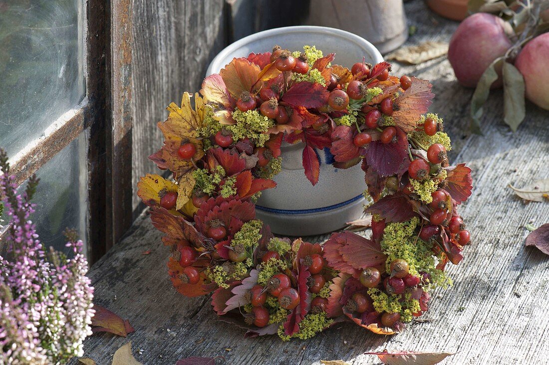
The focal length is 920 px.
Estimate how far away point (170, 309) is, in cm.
77.4
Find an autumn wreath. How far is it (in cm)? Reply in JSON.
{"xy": [250, 164], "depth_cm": 73.5}
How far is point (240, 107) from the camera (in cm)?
72.4
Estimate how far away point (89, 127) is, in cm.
80.6
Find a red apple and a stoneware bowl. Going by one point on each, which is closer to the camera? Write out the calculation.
Red apple: at (477, 47), depth ≈ 98.2 cm
Stoneware bowl: at (292, 179), depth ≈ 79.0 cm
Depths: 79.0 < 98.2
Closer to the camera: stoneware bowl
